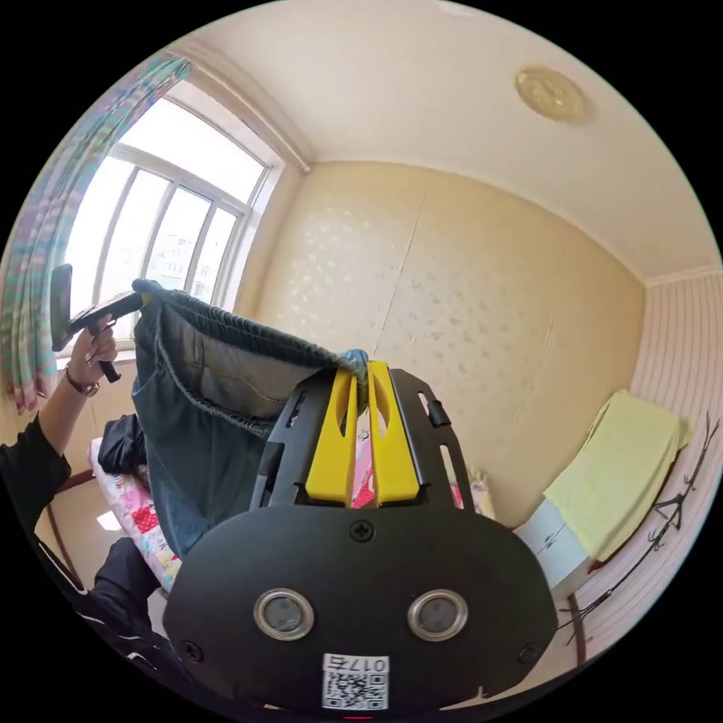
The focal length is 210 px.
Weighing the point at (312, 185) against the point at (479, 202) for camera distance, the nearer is the point at (479, 202).
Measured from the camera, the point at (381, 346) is 5.3 ft away.
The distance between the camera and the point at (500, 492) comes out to 4.8 ft.
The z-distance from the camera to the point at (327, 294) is 5.5 ft.
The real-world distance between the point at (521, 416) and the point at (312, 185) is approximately 9.1 ft.
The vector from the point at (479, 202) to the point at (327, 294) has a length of 4.8 ft.
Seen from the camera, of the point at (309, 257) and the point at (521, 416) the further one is the point at (309, 257).
